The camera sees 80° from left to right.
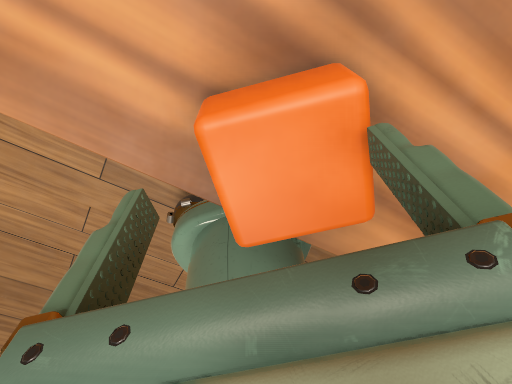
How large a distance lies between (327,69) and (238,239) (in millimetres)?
111

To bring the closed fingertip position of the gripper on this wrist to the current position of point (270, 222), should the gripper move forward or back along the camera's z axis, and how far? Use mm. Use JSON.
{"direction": "forward", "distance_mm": 31}

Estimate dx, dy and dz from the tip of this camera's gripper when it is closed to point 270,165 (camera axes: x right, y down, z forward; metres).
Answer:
(0.008, -0.006, 0.010)

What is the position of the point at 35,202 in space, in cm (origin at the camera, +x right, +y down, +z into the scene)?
(-83.7, 4.0, 116.8)

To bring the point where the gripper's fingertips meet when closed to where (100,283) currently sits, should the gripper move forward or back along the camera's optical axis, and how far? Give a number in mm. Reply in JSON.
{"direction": "back", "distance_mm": 46}

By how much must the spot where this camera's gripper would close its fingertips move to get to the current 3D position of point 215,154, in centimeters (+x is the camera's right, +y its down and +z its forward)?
(-2.1, -1.1, 0.6)

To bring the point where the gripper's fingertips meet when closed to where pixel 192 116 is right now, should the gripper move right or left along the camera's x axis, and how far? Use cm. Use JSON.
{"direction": "left", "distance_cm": 4.1}

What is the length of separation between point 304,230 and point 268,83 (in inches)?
3.50

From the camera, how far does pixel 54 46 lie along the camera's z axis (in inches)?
6.86

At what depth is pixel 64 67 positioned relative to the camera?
0.180 meters

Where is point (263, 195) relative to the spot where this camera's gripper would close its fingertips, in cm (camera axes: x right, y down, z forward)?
(0.5, 1.0, 2.0)

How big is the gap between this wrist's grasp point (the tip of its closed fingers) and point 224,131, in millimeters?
27

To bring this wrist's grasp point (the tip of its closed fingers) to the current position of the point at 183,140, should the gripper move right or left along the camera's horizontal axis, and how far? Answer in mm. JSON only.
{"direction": "left", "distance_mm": 48}

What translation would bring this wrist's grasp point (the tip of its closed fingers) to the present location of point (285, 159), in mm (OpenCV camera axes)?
(16, -9, 9)

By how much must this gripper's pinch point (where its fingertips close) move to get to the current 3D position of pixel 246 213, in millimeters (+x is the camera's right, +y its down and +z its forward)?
(-5, 21, 27)

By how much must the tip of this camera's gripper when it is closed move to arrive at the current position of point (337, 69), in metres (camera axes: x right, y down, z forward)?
(0.043, -0.057, 0.010)

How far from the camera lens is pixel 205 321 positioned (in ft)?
0.198

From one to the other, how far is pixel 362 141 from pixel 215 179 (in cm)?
8.0

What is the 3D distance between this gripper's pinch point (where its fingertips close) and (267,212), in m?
0.034

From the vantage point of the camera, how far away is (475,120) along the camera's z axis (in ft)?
0.676
